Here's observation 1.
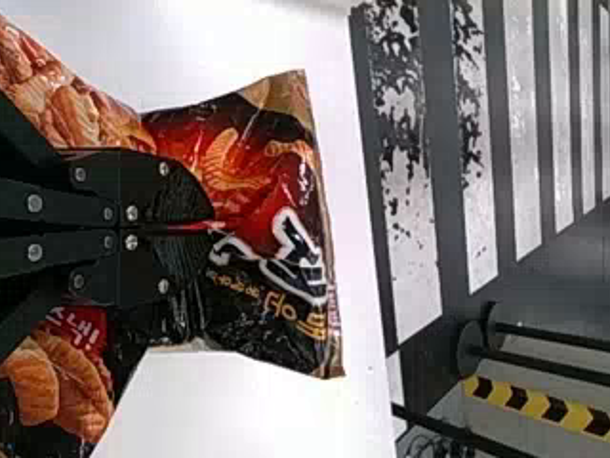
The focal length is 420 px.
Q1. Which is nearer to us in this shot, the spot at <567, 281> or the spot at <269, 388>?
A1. the spot at <269, 388>

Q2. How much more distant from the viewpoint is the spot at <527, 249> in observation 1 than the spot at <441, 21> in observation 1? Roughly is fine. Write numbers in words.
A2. ninety-one centimetres

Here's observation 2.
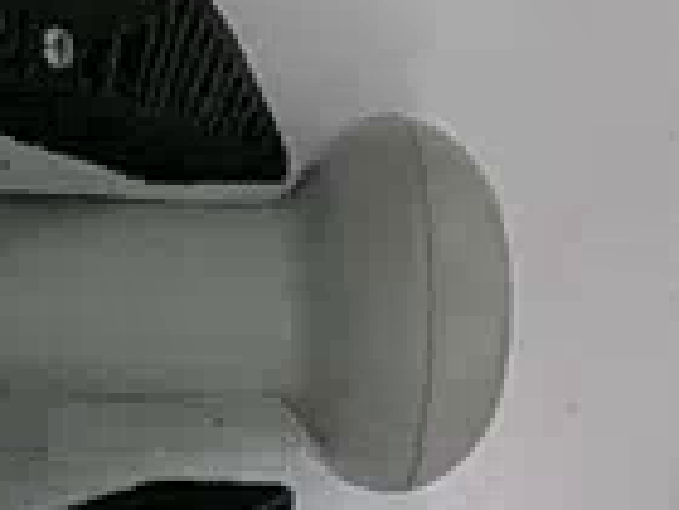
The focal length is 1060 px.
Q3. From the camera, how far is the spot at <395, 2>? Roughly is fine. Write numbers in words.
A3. twenty-six centimetres

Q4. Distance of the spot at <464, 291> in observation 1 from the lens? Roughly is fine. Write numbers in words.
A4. two hundred twenty-nine centimetres

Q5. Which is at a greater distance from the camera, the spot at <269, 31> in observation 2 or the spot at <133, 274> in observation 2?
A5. the spot at <269, 31> in observation 2

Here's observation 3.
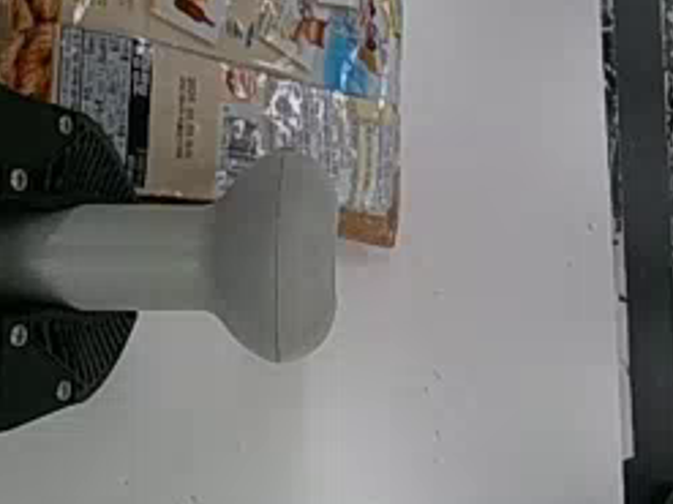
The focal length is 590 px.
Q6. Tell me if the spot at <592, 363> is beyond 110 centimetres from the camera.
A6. no

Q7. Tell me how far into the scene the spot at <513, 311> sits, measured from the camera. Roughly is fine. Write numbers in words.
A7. forty-three centimetres

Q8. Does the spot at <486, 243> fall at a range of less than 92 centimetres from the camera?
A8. yes

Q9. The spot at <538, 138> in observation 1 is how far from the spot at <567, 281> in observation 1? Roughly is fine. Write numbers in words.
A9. one hundred fifty-one centimetres

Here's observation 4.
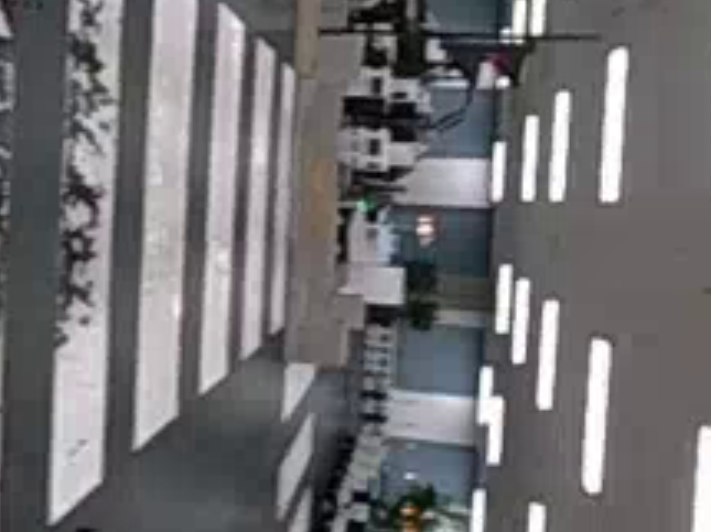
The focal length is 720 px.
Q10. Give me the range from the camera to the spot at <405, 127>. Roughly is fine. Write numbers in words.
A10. nine hundred sixty-two centimetres

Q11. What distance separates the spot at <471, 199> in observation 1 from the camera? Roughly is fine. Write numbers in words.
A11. two hundred thirty-two centimetres

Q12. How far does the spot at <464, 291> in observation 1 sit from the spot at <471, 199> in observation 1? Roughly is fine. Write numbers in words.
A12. fifty-three centimetres

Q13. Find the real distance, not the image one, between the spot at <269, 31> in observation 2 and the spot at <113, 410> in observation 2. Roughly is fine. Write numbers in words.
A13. eight centimetres

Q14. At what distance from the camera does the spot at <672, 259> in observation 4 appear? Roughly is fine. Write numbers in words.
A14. four hundred seventy-four centimetres

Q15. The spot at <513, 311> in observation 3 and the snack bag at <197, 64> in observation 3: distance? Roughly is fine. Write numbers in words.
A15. twenty-eight centimetres

